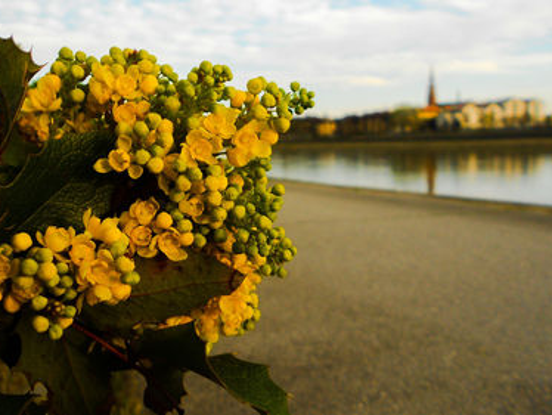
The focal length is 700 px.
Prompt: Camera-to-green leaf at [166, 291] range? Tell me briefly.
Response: Somewhere near 229 millimeters.

